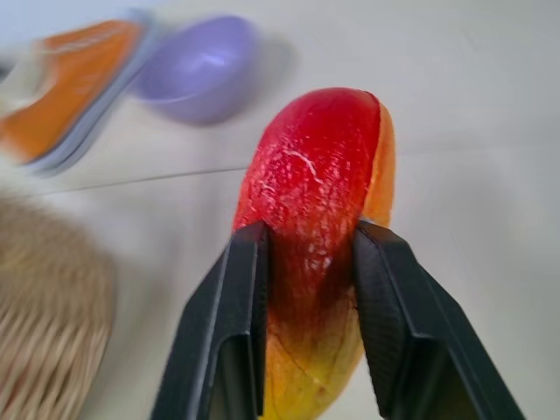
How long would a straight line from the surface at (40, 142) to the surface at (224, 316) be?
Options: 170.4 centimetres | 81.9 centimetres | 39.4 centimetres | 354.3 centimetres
39.4 centimetres

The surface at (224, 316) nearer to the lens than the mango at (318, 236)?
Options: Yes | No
Yes

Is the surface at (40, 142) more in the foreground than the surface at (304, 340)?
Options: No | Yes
No

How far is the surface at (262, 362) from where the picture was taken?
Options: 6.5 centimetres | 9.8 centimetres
6.5 centimetres

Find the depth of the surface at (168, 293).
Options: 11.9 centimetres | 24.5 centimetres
24.5 centimetres

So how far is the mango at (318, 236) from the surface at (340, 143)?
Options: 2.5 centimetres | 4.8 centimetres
2.5 centimetres

